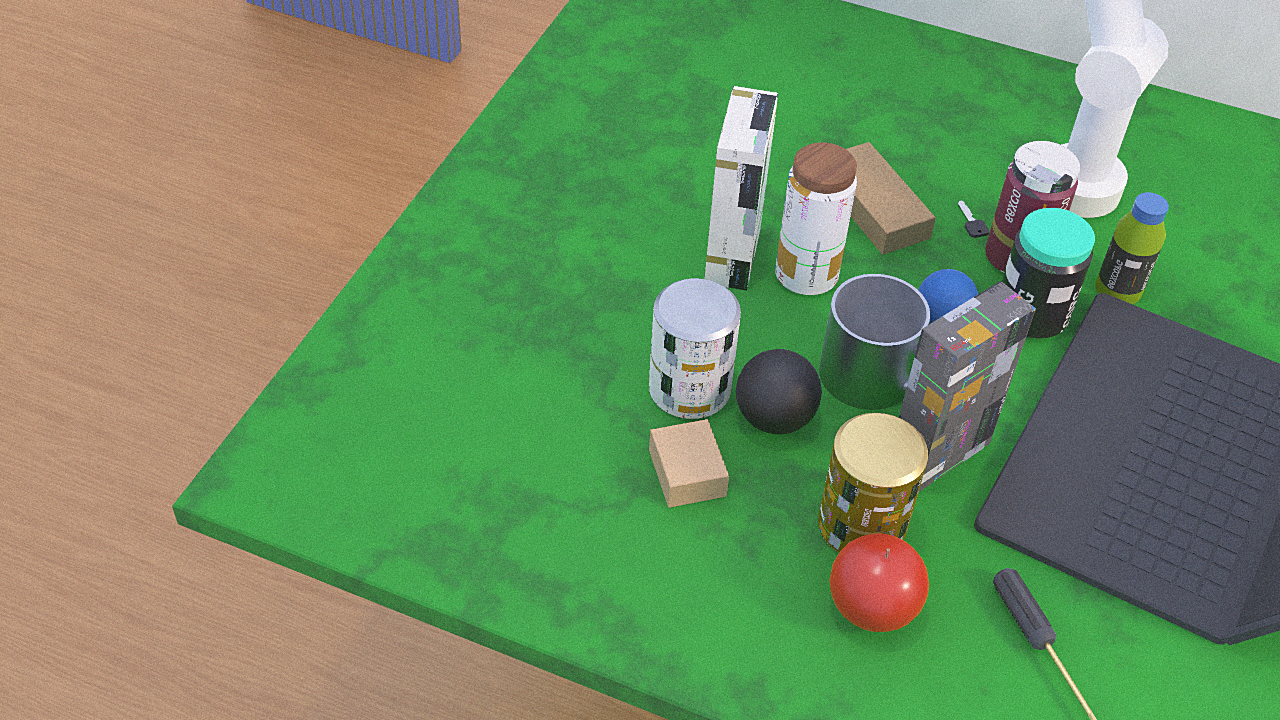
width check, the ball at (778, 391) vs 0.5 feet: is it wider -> no
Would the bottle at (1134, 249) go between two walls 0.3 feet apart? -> yes
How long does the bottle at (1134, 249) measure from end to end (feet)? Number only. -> 0.4
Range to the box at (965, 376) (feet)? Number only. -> 3.9
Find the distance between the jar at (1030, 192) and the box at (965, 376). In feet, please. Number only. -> 0.9
